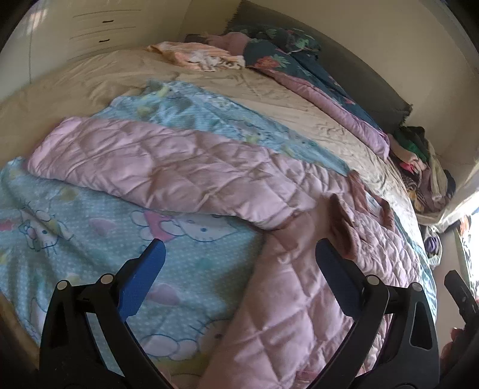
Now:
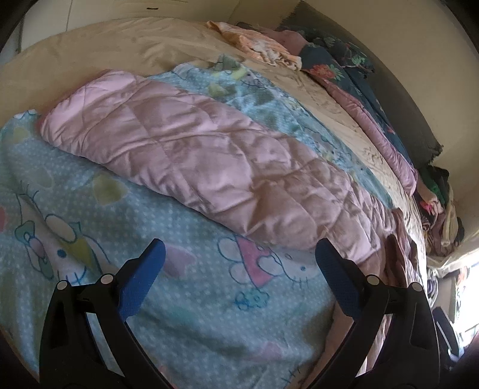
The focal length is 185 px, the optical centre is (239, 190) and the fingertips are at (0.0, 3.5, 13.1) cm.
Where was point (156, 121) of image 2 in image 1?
[91, 147]
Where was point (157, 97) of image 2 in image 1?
[93, 131]
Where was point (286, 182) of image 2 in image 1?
[178, 165]
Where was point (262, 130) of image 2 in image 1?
[171, 133]
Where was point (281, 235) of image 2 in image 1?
[169, 202]
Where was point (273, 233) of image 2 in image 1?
[163, 201]
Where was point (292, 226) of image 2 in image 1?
[176, 194]
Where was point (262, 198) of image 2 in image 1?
[155, 179]
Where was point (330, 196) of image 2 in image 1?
[228, 168]
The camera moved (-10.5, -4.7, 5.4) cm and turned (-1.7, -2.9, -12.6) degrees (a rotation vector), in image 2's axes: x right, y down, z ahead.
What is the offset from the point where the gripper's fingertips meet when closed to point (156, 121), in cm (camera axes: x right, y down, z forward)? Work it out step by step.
In image 1: (91, 147)
Lens distortion: too large to triangulate
Depth ≈ 14.4 cm
Right of the camera ≈ -7.4 cm
Down from the camera ≈ -6.1 cm
From the fingertips = (right, down, depth) - fingertips = (-7.4, -6.1, 14.4) - (0.0, 3.5, 13.1) = (-7.4, -9.6, 1.3) cm
Is that point where the fingertips would close? no
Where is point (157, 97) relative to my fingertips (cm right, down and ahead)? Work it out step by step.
In image 1: (93, 131)
Lens distortion: too large to triangulate
Depth ≈ 16.6 cm
Right of the camera ≈ -8.9 cm
Down from the camera ≈ -10.0 cm
From the fingertips = (right, down, depth) - fingertips = (-8.9, -10.0, 16.6) - (0.0, 3.5, 13.1) = (-8.9, -13.5, 3.5) cm
Is that point where the fingertips would close? no
